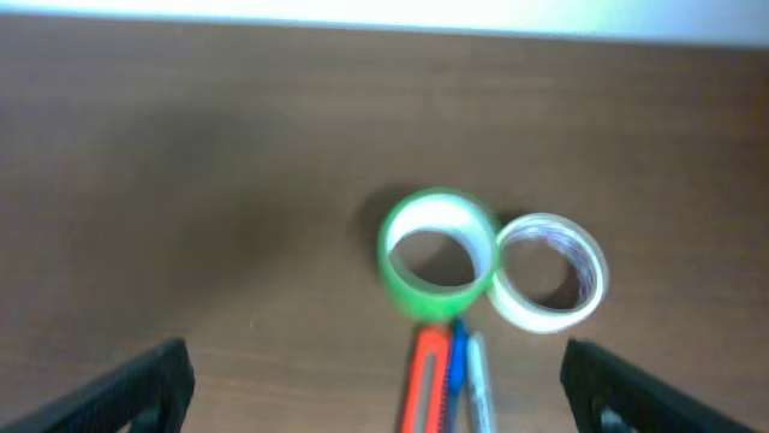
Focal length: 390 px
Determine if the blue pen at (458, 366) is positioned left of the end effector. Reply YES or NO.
NO.
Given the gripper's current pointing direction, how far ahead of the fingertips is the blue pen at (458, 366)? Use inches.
Estimated 5.7in.
